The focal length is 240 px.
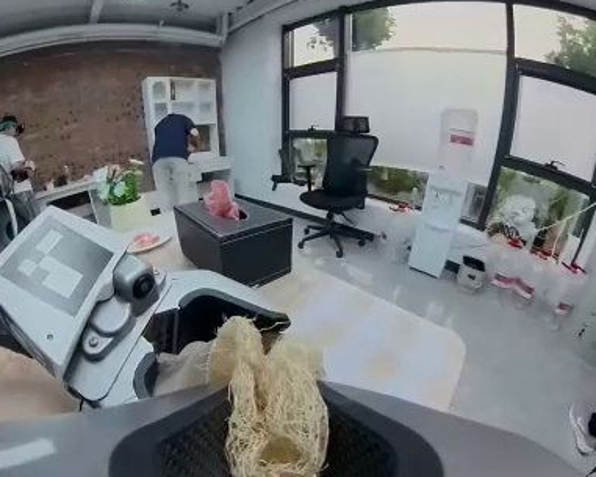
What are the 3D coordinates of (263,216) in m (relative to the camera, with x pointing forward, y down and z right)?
(0.365, -0.035, -0.053)

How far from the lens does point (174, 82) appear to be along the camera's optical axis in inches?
110.20

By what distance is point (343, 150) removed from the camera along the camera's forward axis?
2329 mm

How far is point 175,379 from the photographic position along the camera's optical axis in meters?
0.199

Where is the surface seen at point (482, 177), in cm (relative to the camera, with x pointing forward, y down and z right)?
(186.9, -59.3, 168.0)

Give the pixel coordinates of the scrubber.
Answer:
[272, 410]

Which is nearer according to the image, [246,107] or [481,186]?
[481,186]

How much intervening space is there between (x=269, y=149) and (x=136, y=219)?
2980mm

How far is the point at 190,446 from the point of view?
57 millimetres

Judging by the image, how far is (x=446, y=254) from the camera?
5.757 feet

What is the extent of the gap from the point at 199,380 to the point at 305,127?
3361mm

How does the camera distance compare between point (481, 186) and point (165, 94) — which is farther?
point (165, 94)

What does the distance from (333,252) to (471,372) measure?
59.12 inches

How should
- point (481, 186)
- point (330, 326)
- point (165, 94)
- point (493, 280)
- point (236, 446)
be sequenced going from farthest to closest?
point (165, 94), point (481, 186), point (493, 280), point (330, 326), point (236, 446)

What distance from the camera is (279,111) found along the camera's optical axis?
3.201m

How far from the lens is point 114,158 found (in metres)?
2.674

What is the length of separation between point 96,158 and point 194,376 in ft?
11.983

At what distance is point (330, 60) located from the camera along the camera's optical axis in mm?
2524
